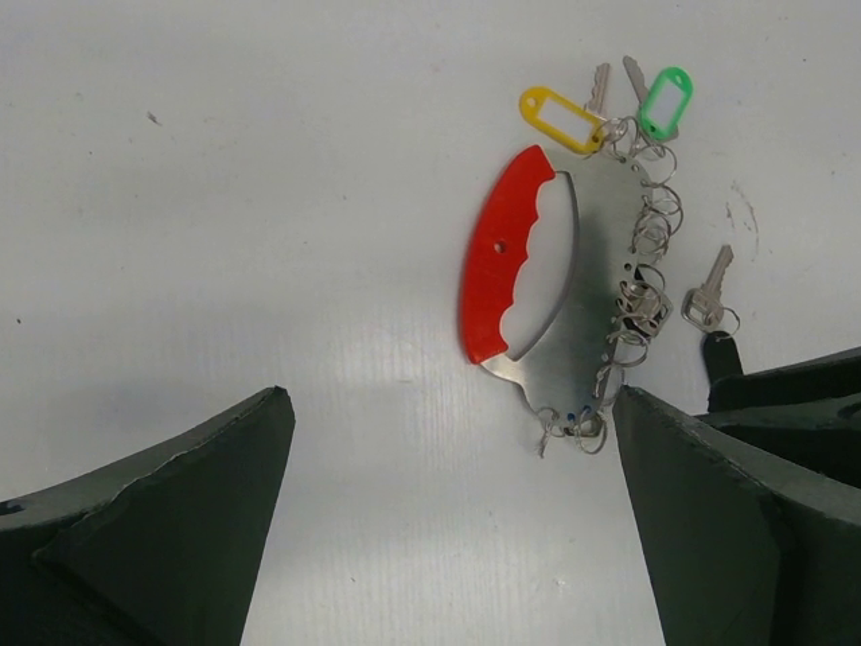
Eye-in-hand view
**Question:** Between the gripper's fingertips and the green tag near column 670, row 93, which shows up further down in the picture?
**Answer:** The gripper's fingertips.

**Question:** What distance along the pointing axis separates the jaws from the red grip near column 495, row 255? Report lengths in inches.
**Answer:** 5.2 in.

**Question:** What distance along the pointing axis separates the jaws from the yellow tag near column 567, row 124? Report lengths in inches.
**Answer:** 8.0 in.

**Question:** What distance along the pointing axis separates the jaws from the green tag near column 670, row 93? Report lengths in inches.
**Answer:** 9.2 in.

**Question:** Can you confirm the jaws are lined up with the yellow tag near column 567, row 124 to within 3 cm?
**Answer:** No.

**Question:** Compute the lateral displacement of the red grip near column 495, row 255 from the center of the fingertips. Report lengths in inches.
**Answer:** Right 0.7 in.

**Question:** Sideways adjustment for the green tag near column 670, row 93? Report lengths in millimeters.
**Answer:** Right 119 mm.

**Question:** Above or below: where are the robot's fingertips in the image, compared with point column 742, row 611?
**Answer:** Above.

